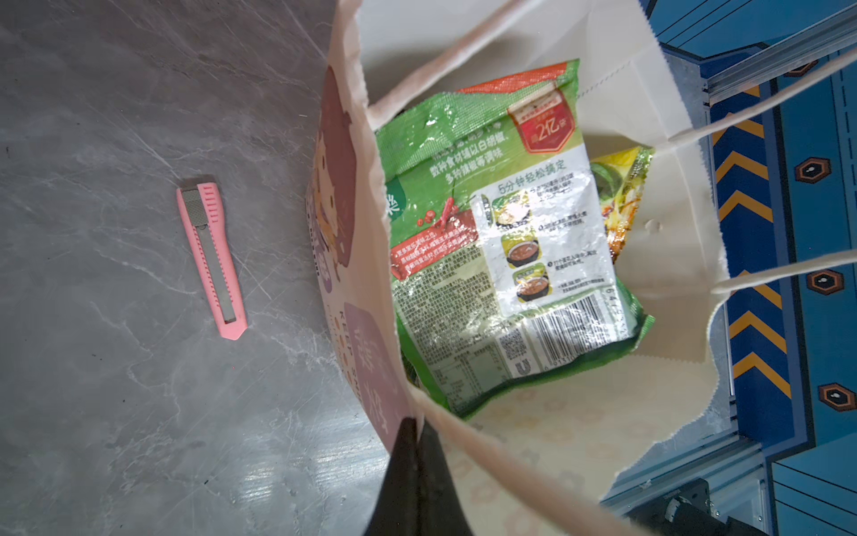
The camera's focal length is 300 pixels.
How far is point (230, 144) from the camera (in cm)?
30.8
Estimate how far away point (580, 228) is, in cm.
14.0
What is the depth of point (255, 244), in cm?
31.1
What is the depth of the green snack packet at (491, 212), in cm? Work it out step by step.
Actual size ~ 13.9 cm
Edge pixels: (456, 92), (540, 381)
Size in pixels = sqrt((540 - 456)**2 + (381 - 92)**2) = 301 px
Distance from the camera = focal length * actual size / size in pixels = 300 * 13.9 / 301 = 13.9 cm
